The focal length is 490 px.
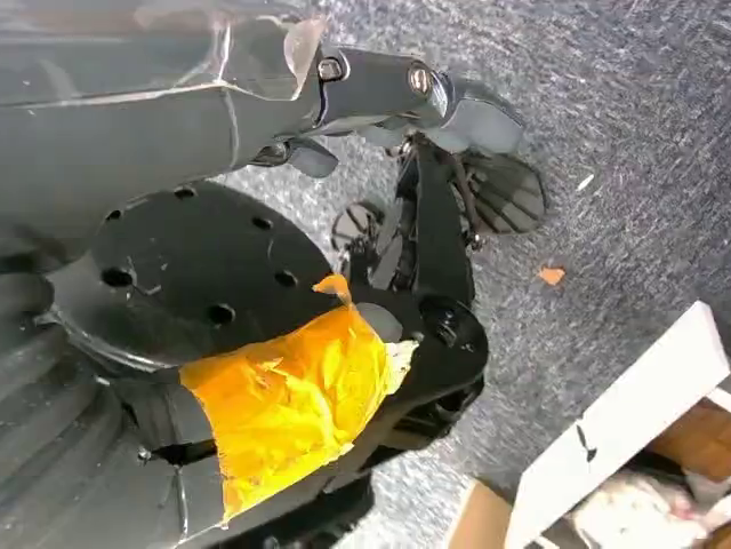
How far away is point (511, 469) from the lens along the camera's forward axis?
0.736 meters

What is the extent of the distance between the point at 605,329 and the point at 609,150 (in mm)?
218

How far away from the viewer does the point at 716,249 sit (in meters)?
0.493

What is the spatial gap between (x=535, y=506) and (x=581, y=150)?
45.2 centimetres

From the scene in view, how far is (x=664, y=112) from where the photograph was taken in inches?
18.57

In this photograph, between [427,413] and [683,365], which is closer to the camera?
[427,413]

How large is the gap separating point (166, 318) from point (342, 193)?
21.60 inches

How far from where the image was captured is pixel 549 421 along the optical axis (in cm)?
67.0

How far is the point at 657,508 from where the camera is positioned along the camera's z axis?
552 millimetres

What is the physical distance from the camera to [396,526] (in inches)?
36.10

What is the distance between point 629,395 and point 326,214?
45.9 centimetres

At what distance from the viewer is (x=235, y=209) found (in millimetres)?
200

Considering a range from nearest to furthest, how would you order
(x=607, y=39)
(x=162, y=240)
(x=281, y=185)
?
(x=162, y=240), (x=607, y=39), (x=281, y=185)

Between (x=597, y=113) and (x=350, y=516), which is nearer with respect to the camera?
(x=350, y=516)

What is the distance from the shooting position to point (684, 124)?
467 mm

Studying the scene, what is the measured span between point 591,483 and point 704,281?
256 mm

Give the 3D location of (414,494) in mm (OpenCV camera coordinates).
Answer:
(87, 391, 863)

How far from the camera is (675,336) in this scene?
1.726 ft

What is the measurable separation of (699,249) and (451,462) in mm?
493

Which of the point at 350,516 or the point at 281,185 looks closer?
the point at 350,516

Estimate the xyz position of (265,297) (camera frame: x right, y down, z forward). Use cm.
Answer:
(-3.4, 0.8, 17.4)

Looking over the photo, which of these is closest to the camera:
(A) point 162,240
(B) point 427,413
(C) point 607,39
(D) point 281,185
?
(A) point 162,240

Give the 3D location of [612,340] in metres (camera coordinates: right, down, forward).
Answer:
(0.306, 0.081, 0.583)
